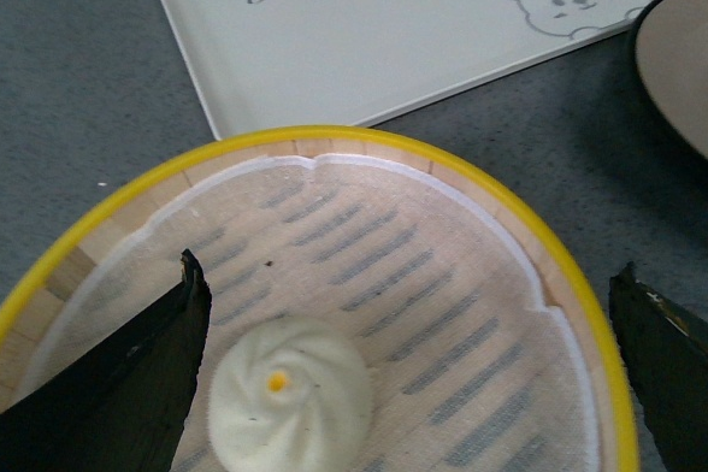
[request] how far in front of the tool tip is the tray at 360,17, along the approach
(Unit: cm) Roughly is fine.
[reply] 33
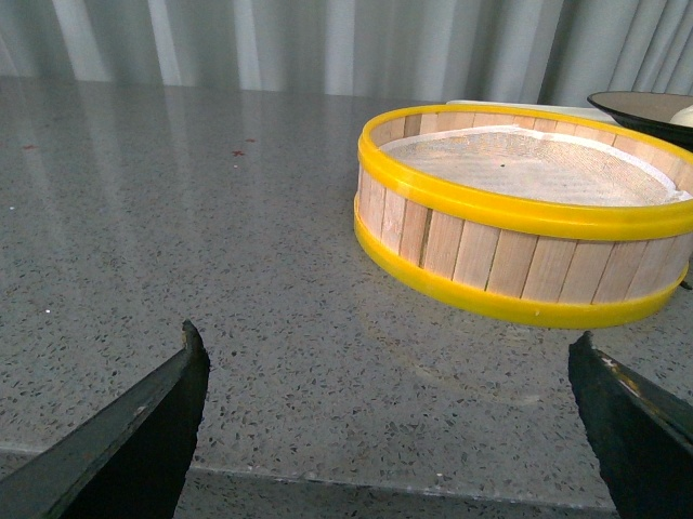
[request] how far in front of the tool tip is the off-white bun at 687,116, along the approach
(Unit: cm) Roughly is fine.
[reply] 33
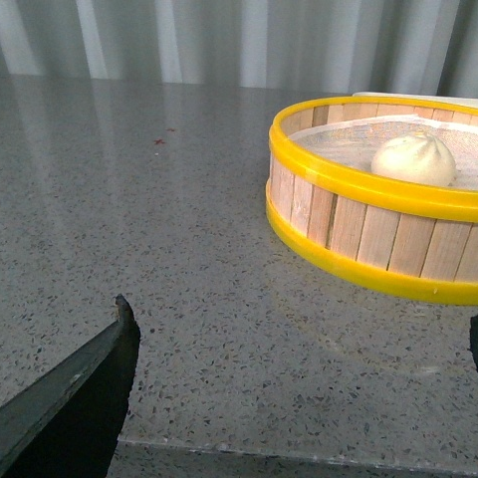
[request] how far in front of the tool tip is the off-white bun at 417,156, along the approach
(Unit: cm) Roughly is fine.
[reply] 18
